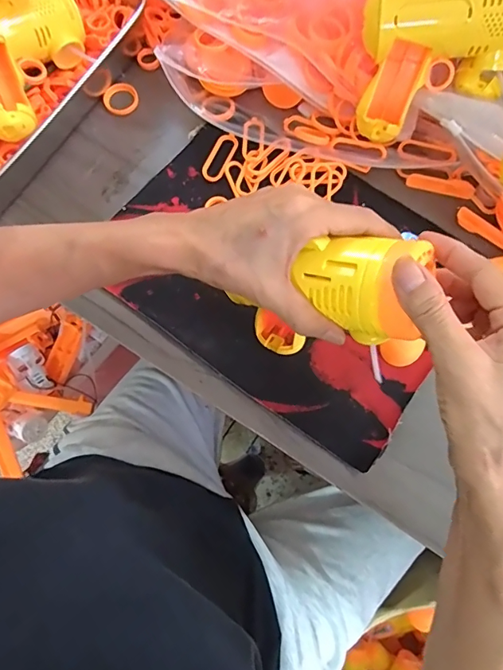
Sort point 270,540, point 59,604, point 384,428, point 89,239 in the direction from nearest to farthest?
point 59,604, point 89,239, point 384,428, point 270,540

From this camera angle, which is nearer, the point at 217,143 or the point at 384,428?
the point at 384,428

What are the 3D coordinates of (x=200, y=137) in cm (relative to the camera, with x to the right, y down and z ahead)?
(-5.1, -19.8, 44.4)

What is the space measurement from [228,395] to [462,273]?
0.693 feet

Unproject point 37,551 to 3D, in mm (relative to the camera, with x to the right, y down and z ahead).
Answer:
(-108, 109, 222)

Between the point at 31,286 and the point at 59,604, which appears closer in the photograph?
the point at 59,604

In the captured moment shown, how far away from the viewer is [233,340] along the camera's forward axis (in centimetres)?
39.5

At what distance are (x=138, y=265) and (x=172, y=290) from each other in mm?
133

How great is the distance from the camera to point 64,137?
1.462ft

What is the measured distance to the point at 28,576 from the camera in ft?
0.687

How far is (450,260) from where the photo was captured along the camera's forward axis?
0.253 m

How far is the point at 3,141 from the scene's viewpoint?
1.282 feet

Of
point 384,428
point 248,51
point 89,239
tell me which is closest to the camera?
point 89,239

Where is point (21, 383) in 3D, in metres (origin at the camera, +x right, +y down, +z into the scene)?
(-0.293, 0.061, 0.563)

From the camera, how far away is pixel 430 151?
0.423 m

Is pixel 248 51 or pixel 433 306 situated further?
pixel 248 51

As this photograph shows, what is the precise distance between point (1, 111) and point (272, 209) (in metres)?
0.267

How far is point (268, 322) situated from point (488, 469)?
0.693 feet

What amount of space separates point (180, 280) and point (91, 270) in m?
0.134

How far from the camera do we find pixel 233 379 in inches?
15.18

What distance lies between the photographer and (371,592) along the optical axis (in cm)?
45.4

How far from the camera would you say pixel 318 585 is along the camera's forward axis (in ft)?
1.463
